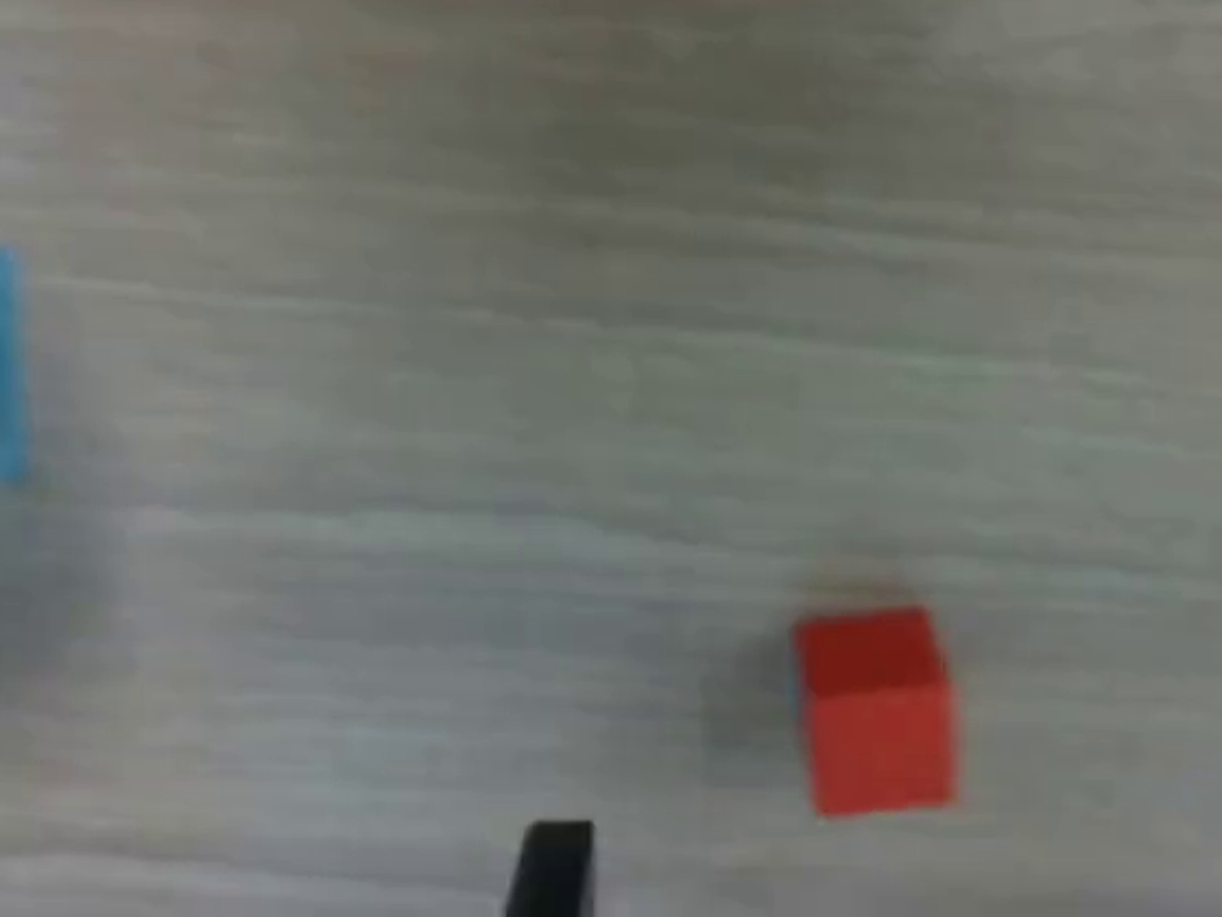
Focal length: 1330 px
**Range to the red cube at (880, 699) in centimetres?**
22.8 centimeters

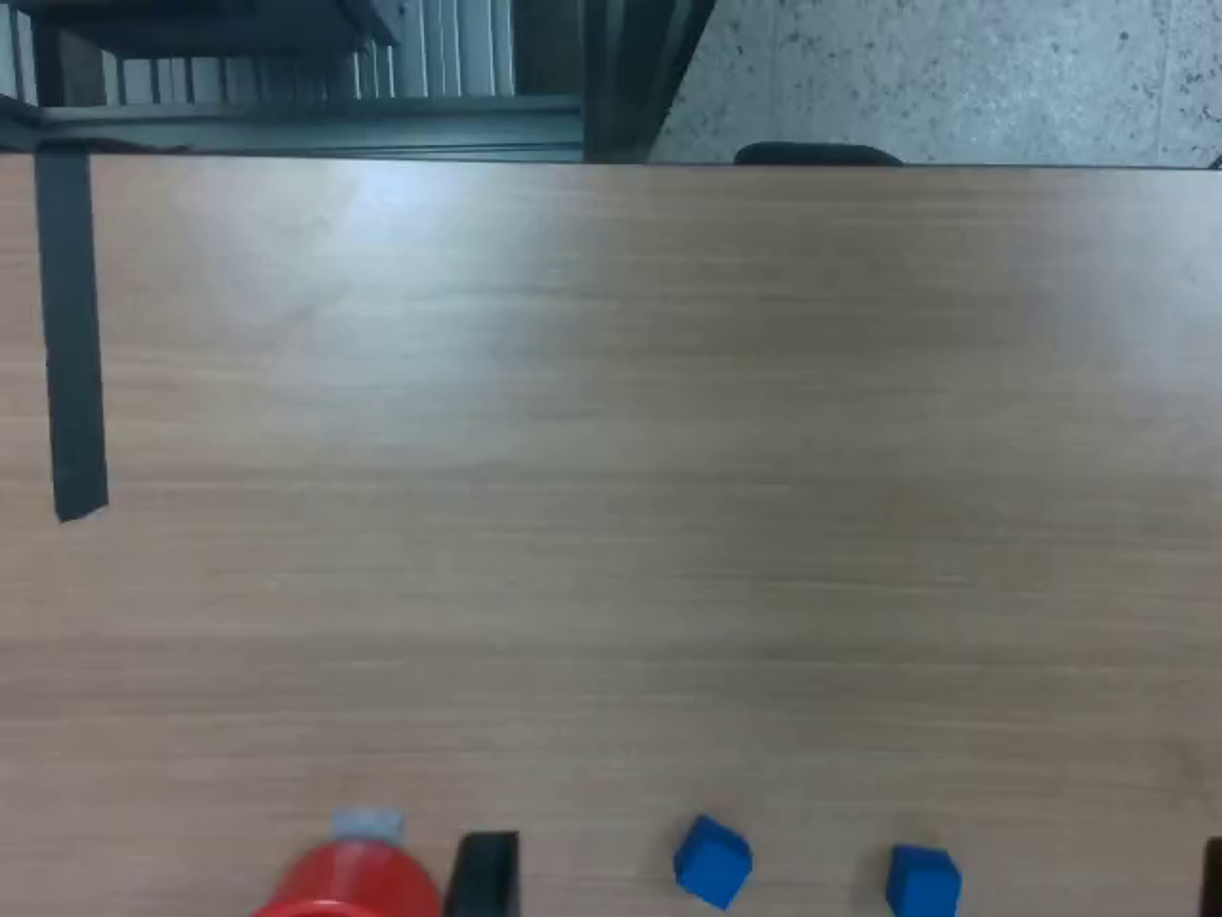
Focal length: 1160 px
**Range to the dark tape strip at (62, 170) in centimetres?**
49.6 centimeters

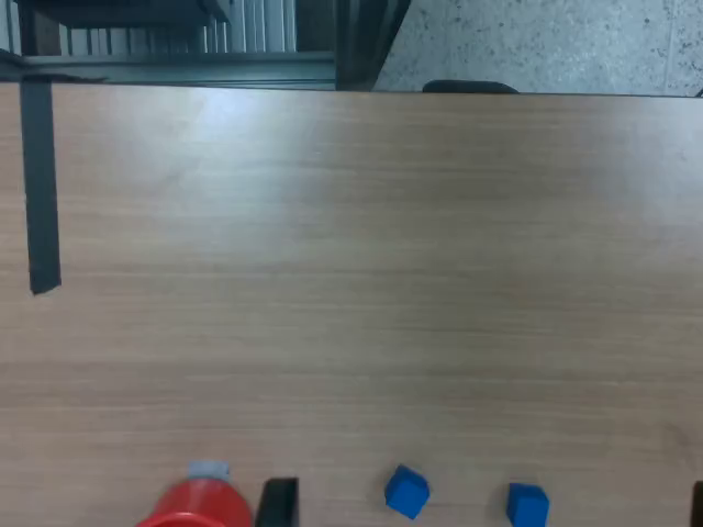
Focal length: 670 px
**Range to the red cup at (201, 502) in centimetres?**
49.0 centimeters

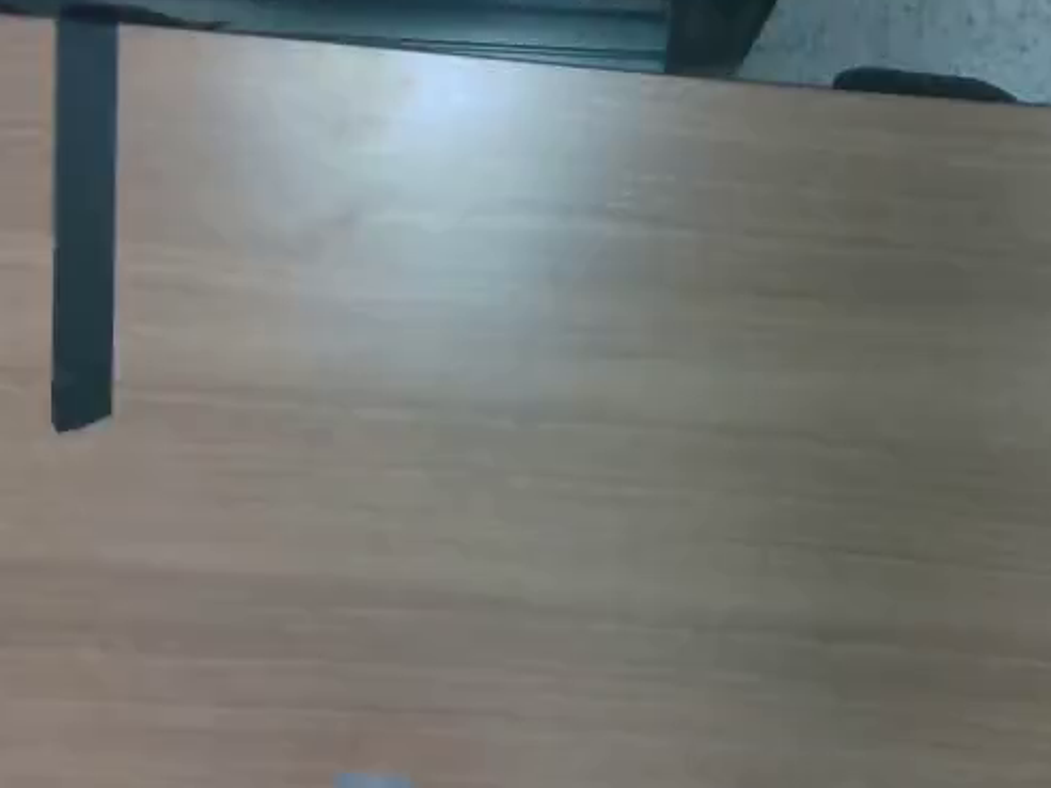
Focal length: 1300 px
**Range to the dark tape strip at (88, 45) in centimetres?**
49.7 centimeters

